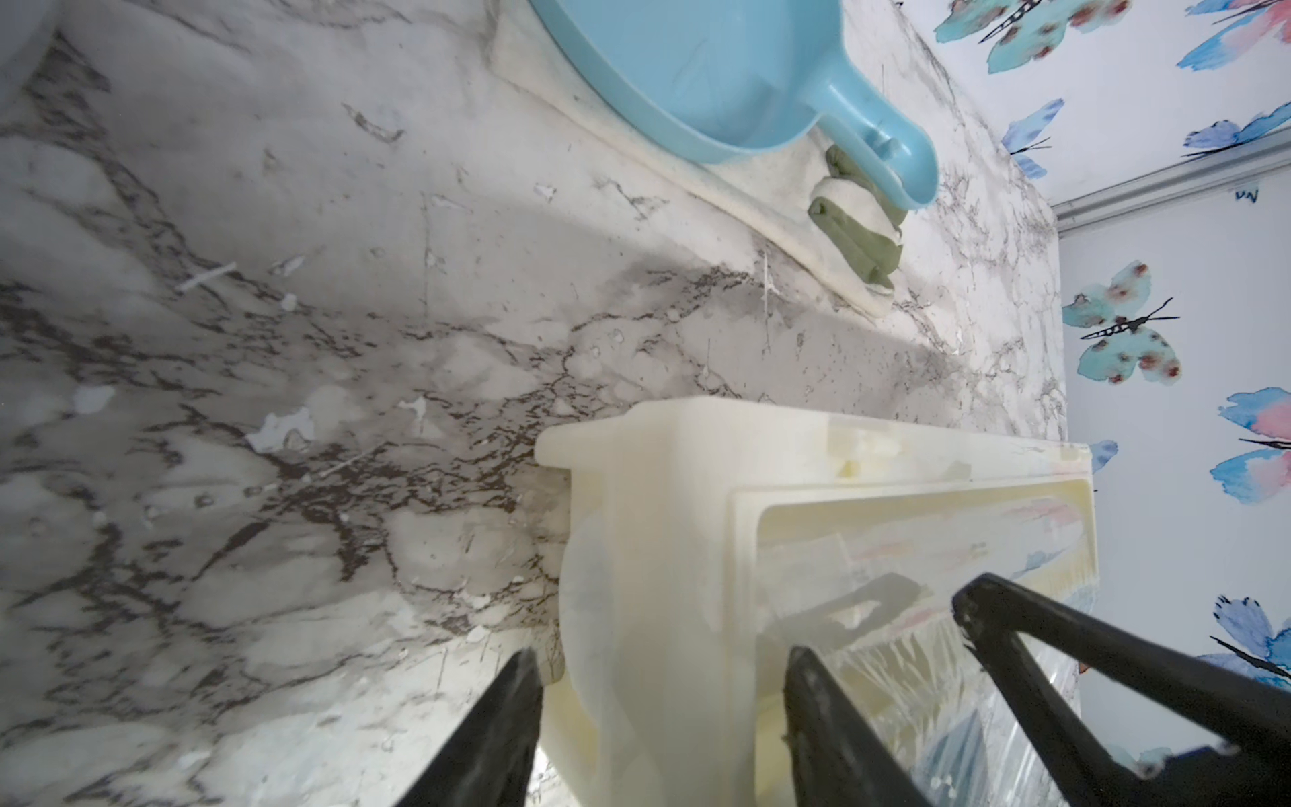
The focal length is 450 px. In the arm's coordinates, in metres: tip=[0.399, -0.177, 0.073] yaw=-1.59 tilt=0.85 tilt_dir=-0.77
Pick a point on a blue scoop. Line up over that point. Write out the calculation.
Blue scoop: at (723, 77)
Going straight down, the gripper lands at: (651, 667)
Offset right in the image: about 0.070 m
Offset up in the image: about 0.193 m
Image right, in the arm's axes = (cos(yaw), sin(yaw)) = (cos(-1.59), sin(-1.59)) = (-0.019, -1.000)
Image up, in the arm's axes = (-sin(yaw), cos(yaw)) = (1.000, -0.019)
Move = offset right * image right + offset up * image up = 0.070 * (-0.019, -1.000) + 0.193 * (1.000, -0.019) = (0.192, -0.074) m
New position = tip + move = (0.399, -0.177) + (0.192, -0.074) = (0.591, -0.251) m
Distance to move = sqrt(0.192^2 + (-0.074)^2) = 0.206 m
Lined up before moving (within 0.02 m)? 0.206 >= 0.02, so no
